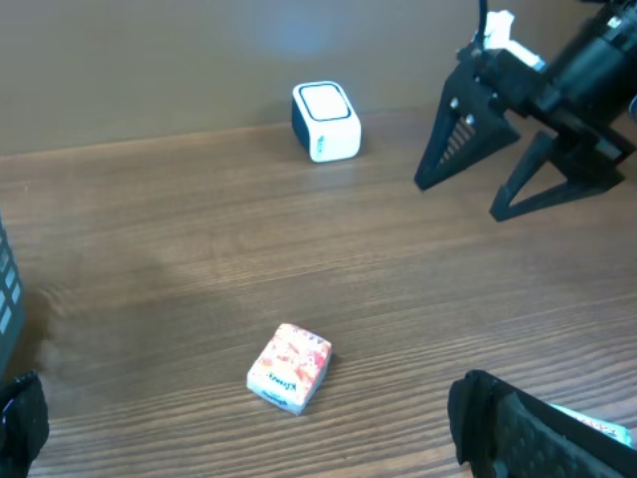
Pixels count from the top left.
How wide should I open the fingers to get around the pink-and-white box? 6.0 centimetres
